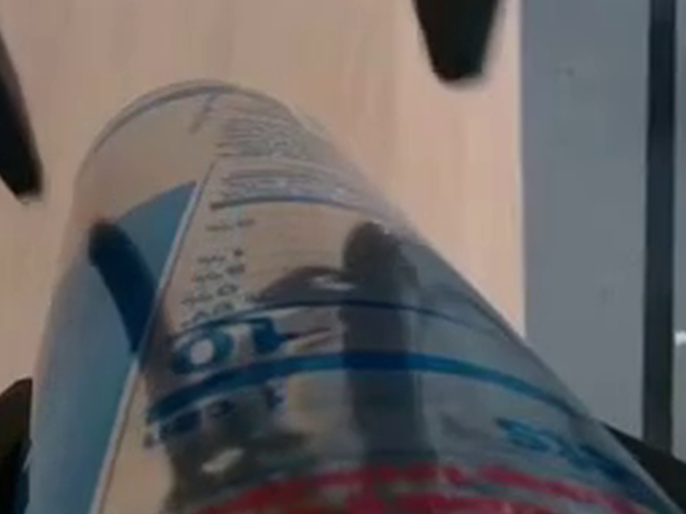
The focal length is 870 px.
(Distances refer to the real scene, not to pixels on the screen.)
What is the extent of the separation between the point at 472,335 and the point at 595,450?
1.4 centimetres

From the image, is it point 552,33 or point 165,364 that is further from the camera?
point 552,33

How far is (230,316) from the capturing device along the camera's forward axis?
76 mm

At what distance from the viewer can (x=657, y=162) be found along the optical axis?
171.6 cm

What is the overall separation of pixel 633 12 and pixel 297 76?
1.628 m

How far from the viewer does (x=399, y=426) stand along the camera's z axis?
0.064 m

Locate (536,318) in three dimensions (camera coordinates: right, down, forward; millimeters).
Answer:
(312, 104, 1526)

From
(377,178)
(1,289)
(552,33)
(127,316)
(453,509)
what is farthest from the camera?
(552,33)

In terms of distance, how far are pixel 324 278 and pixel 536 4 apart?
5.404 ft

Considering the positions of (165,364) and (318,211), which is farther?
(318,211)

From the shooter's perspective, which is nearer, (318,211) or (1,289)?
(318,211)

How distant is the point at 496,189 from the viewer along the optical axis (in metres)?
0.296

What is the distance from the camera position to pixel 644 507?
0.067 m

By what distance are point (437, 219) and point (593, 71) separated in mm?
1483

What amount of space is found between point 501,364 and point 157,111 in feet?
0.283

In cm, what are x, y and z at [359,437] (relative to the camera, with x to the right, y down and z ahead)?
(0.1, 1.3, 6.2)

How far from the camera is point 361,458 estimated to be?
0.197 feet

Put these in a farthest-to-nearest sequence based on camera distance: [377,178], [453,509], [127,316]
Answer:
[377,178] → [127,316] → [453,509]

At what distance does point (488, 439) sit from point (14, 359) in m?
0.177

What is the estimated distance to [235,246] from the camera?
8.8cm

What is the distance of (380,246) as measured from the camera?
9.2 cm

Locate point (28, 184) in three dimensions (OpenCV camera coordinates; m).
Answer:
(-0.044, -0.010, 0.117)

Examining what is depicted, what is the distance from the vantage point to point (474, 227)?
0.290 m
